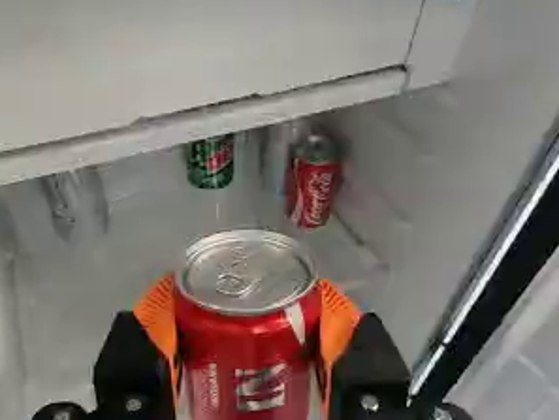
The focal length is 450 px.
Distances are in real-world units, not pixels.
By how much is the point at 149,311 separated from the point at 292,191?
0.408 m

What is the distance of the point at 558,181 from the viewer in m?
0.337

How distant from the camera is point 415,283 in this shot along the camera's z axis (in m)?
0.494

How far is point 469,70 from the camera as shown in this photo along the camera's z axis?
14.10 inches

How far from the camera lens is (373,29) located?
304 millimetres

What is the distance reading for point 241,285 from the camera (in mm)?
166

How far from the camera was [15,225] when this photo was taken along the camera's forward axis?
51.8 cm

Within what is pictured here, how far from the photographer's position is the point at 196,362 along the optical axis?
0.164 metres

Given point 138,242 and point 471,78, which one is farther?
point 138,242

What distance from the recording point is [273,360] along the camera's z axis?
0.158 meters

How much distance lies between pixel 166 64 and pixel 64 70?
52 millimetres

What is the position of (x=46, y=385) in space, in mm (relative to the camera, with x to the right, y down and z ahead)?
(-224, 168, 412)

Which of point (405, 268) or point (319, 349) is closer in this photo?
point (319, 349)

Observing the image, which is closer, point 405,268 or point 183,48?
point 183,48

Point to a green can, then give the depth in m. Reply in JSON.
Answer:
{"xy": [207, 164], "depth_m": 0.576}

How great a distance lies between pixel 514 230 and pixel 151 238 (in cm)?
40.8

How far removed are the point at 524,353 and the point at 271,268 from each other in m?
0.260

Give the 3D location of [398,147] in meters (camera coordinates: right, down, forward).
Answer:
(0.115, -0.060, 0.453)
